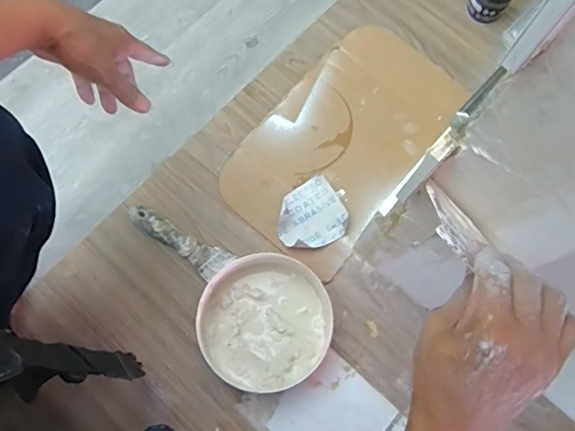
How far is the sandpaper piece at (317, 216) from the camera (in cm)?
73.9
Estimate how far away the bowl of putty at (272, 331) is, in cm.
68.2
